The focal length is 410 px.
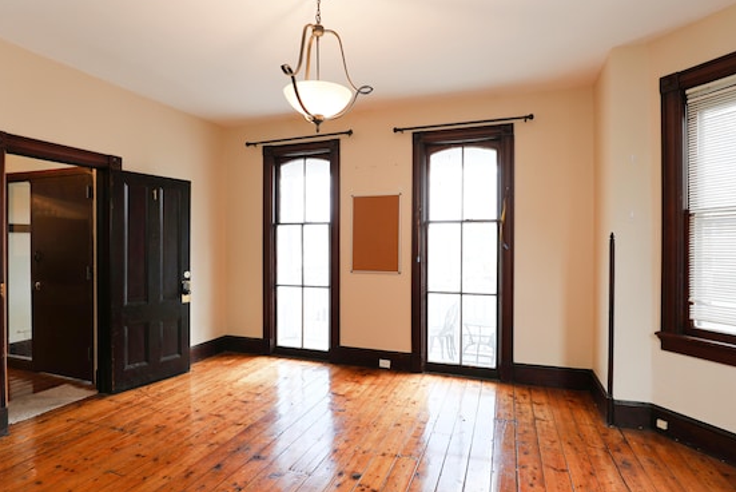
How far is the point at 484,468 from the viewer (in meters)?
2.53

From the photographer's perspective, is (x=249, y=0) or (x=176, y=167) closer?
(x=249, y=0)

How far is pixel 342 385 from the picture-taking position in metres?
4.04

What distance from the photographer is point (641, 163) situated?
3058mm

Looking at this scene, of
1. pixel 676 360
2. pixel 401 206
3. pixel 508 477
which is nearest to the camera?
pixel 508 477

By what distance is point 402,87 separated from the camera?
13.0 feet

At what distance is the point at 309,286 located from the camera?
4.98 m

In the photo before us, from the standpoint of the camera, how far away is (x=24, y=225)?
4.75 m

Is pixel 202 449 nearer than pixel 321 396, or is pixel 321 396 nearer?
pixel 202 449

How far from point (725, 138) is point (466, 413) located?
267 centimetres

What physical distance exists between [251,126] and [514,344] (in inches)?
157

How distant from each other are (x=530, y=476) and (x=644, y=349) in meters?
1.40

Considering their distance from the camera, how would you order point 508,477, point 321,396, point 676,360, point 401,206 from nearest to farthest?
point 508,477, point 676,360, point 321,396, point 401,206

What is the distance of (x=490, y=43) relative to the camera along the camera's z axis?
3091mm

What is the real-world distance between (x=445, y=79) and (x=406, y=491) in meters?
3.27

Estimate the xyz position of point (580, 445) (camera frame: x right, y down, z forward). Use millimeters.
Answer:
(1462, 1372, 2794)

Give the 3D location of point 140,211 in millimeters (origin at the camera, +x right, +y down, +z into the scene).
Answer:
(-2196, -330, 4045)

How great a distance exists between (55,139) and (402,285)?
3379 mm

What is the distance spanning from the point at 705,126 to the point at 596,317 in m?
1.76

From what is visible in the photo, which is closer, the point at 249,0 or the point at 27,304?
the point at 249,0

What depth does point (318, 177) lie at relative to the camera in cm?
494

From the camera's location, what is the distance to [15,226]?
15.7 ft

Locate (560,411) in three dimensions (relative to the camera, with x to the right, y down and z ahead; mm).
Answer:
(1606, 1375, 3394)
